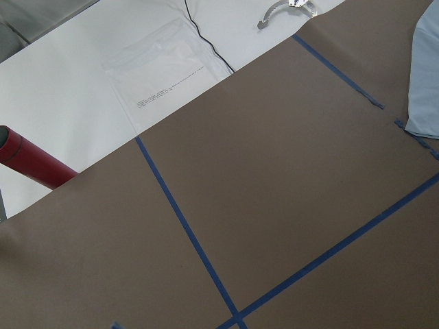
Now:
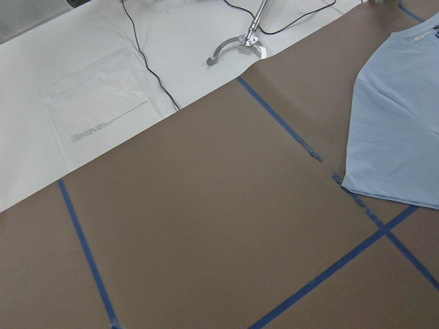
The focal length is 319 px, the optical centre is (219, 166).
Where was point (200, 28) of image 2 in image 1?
out of view
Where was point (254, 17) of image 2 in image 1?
out of view
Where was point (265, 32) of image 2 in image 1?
out of view
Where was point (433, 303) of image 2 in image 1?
out of view
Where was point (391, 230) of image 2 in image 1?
out of view
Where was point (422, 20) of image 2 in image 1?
out of view
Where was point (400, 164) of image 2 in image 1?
out of view
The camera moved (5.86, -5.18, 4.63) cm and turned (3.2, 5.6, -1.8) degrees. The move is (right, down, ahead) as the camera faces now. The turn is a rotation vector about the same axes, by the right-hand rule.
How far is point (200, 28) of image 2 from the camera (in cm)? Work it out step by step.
In image 1: out of view, so can't triangulate
Estimated depth ≈ 84.5 cm
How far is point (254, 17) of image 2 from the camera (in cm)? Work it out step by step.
In image 1: out of view, so can't triangulate
Estimated depth ≈ 80.4 cm
